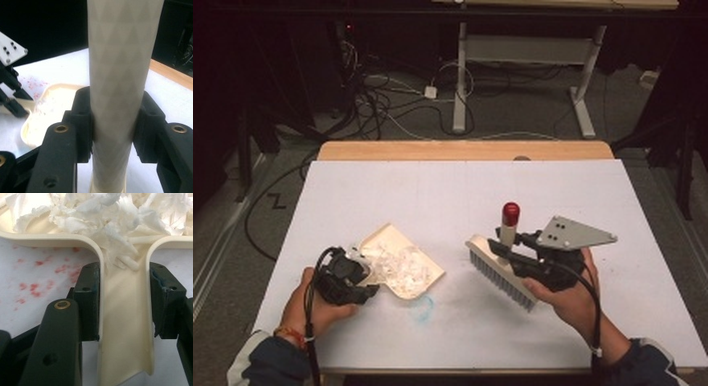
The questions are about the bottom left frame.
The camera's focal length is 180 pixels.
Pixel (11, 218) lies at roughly 109 mm from the camera.
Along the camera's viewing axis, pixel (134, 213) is 98 mm out.
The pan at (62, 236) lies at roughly 89 mm from the camera.
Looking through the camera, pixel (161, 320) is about 74 mm away.
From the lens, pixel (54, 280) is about 111 mm away.
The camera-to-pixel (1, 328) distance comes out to 110 mm.
